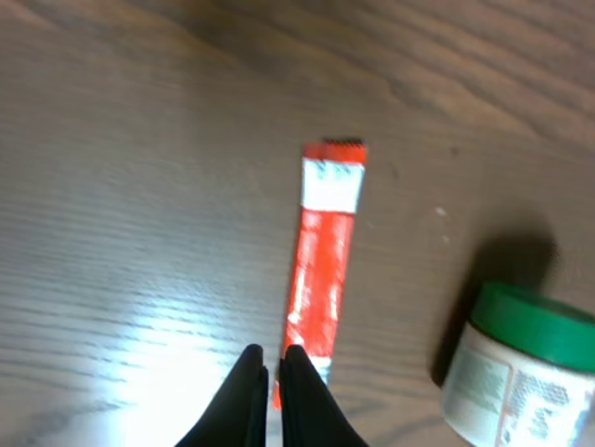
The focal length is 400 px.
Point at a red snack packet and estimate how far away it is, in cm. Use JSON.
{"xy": [334, 159], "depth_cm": 21.5}
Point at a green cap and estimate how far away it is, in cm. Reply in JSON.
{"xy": [541, 327], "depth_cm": 20.1}
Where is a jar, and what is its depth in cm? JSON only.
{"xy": [532, 355], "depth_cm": 20.3}
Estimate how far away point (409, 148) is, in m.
0.224
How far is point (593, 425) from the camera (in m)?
0.303
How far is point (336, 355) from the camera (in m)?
0.244
